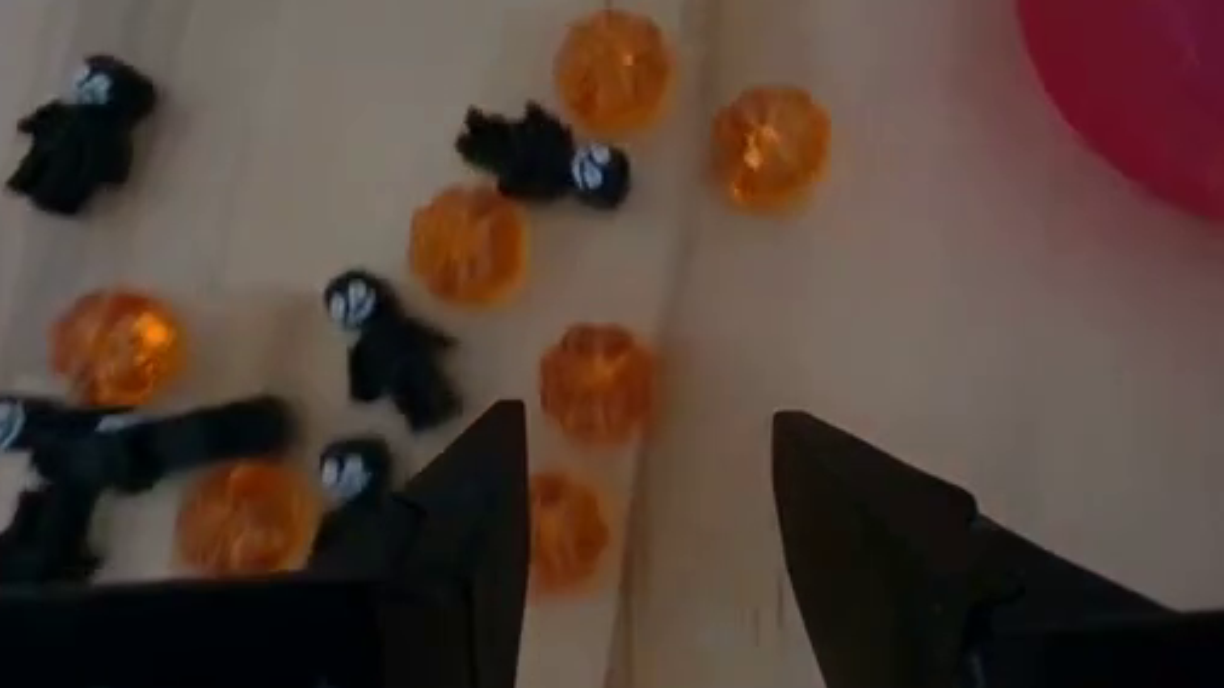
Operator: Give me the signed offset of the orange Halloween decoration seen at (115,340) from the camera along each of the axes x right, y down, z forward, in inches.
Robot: (-4.1, 0.2, 6.3)
